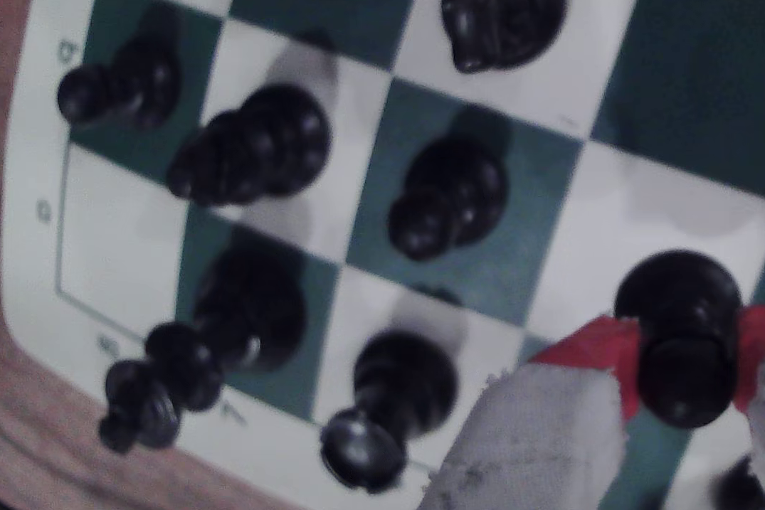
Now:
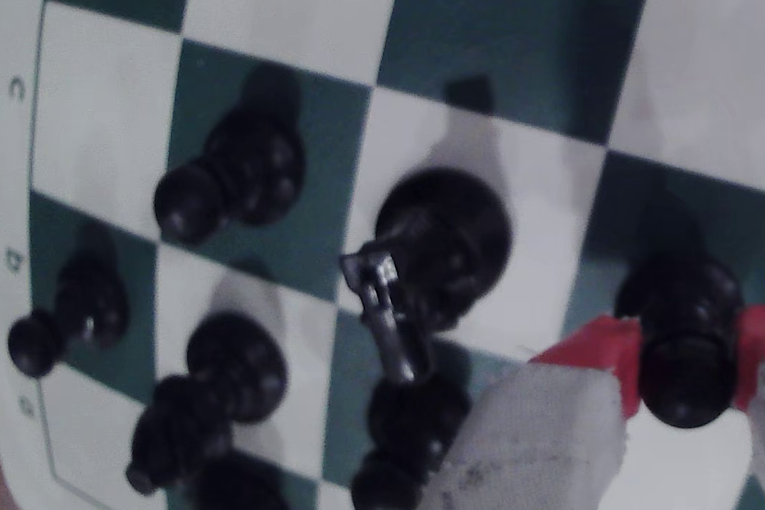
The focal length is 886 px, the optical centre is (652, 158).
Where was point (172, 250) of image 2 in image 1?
[237, 27]
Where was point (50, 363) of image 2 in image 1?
[96, 111]
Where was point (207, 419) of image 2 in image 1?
[253, 151]
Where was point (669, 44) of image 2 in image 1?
out of view
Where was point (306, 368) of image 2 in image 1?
[349, 141]
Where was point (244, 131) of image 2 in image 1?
out of view
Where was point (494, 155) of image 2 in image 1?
out of view
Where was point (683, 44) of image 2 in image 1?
out of view
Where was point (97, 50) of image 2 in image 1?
out of view
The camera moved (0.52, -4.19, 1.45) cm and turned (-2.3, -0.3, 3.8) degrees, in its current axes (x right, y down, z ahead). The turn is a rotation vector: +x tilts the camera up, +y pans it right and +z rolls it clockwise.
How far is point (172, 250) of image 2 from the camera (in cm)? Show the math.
Match in image 1: (237, 27)
Lens distortion: too large to triangulate
Estimated depth ≈ 13.3 cm
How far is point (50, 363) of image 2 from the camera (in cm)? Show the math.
Match in image 1: (96, 111)
Lens distortion: too large to triangulate
Estimated depth ≈ 11.0 cm
